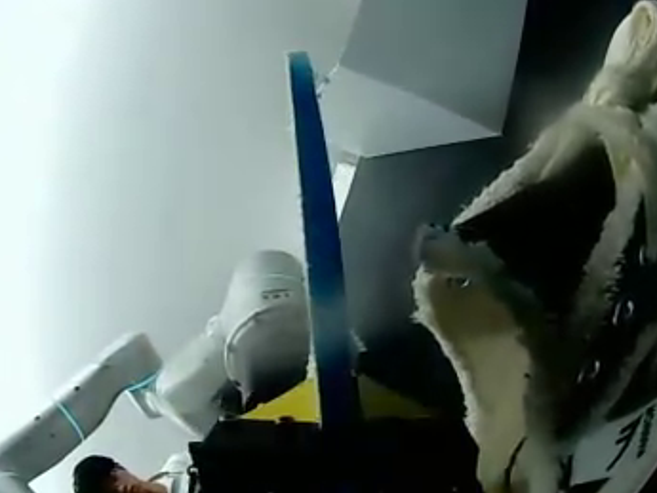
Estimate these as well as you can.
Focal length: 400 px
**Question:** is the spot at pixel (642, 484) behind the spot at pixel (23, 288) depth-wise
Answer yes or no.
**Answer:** no

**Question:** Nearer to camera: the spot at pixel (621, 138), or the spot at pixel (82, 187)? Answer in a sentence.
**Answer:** When the spot at pixel (621, 138) and the spot at pixel (82, 187) are compared by distance to the camera, the closer is the spot at pixel (621, 138).

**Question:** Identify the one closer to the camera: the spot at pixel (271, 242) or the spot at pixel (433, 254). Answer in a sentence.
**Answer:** Looking at the spot at pixel (271, 242) and the spot at pixel (433, 254), what sits nearer the lens is the spot at pixel (433, 254).

